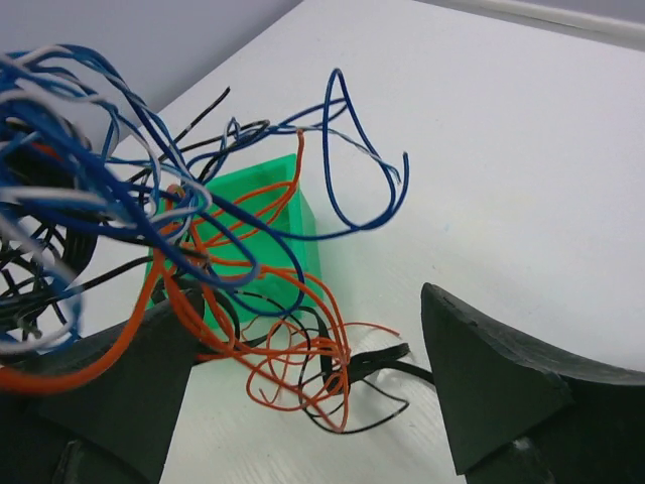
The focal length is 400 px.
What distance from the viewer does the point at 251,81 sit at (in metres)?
0.576

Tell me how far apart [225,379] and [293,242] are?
0.446 feet

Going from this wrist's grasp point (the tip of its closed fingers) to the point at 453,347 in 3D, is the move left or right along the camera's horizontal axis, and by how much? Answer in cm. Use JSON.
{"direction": "right", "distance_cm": 4.2}

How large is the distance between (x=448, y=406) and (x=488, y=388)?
0.108 ft

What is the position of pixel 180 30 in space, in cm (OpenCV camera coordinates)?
(-21.2, -31.6, 58.3)

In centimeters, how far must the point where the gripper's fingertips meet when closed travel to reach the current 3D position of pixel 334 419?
18.0

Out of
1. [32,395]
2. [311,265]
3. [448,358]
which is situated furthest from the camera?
[311,265]

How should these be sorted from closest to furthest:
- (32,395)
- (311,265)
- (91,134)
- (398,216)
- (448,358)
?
1. (32,395)
2. (448,358)
3. (311,265)
4. (398,216)
5. (91,134)

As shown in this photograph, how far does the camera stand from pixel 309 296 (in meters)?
0.329

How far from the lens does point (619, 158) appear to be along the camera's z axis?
339 mm

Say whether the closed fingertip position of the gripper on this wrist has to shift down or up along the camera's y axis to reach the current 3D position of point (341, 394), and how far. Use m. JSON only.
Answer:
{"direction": "down", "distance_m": 0.094}

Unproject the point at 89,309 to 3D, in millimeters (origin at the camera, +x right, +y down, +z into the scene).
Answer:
(-252, 69, 423)

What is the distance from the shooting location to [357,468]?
0.888ft

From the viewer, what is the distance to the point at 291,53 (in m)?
0.585

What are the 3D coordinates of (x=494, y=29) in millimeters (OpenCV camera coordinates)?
(207, -263, 481)

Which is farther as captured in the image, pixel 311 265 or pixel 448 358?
pixel 311 265

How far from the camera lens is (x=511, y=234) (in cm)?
33.0

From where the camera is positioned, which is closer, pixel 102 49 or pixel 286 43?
pixel 102 49

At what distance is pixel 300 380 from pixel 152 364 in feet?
0.728

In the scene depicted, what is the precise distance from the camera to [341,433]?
286mm

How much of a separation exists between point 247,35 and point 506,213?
1.717 feet

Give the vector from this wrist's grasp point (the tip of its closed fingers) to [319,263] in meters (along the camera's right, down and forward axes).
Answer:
(0.001, -0.002, 0.222)

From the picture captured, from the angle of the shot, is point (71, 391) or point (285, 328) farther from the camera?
point (285, 328)

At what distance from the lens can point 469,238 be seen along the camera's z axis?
340mm

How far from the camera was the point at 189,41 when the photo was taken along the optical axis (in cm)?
59.9

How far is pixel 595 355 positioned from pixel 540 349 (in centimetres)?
23.2
